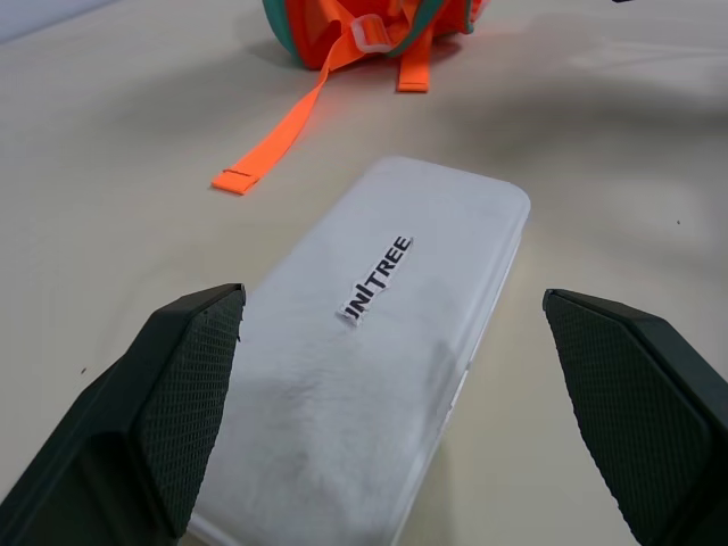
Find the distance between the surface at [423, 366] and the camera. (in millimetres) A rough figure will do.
About 149 mm

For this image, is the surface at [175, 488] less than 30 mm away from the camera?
No

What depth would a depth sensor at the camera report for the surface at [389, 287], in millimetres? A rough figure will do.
About 173 mm

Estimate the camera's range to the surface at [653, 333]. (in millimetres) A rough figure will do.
About 71 mm

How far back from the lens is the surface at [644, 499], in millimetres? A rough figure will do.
About 68 mm

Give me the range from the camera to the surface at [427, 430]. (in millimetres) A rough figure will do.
About 135 mm

